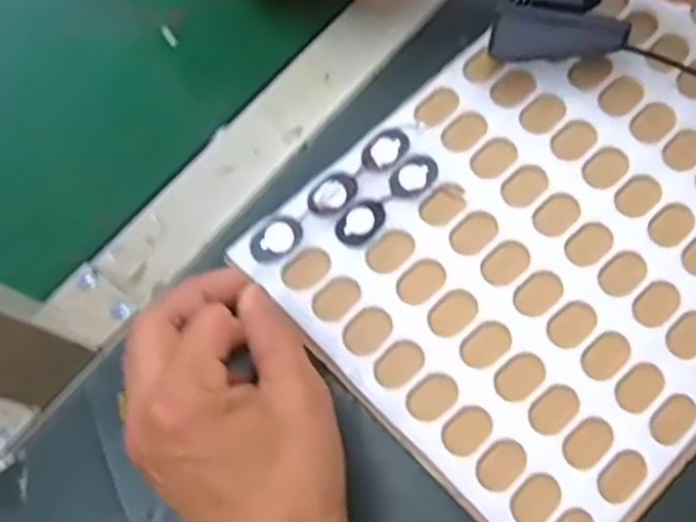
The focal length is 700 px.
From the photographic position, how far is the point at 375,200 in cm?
37.8

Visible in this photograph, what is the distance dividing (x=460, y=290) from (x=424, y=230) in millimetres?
37

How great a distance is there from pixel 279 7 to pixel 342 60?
55 millimetres

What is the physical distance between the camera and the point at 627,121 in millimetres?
375

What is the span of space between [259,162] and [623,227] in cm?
20.5

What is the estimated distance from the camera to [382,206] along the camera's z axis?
1.237ft

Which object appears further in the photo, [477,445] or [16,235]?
[16,235]

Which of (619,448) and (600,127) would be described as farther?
(600,127)

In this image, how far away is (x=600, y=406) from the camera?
330 millimetres

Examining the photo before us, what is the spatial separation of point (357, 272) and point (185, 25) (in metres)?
0.194

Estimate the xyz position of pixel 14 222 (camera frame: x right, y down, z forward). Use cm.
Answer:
(-17.7, -2.0, 40.4)

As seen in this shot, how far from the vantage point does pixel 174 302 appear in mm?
328

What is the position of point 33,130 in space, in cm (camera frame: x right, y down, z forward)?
(-17.4, -7.2, 42.3)

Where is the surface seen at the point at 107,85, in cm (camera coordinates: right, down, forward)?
(-13.7, -10.1, 43.3)

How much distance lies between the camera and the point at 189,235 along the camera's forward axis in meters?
0.399

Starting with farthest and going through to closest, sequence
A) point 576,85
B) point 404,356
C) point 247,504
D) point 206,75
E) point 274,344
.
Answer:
1. point 206,75
2. point 576,85
3. point 404,356
4. point 274,344
5. point 247,504

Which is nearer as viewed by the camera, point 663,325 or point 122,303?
point 663,325

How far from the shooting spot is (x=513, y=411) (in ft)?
1.097

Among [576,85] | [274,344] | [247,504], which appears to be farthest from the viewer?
[576,85]

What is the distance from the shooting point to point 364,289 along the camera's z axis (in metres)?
0.364

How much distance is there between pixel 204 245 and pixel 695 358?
26.6 centimetres

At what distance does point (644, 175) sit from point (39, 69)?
35.0 centimetres

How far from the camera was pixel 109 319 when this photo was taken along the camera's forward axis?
387 mm
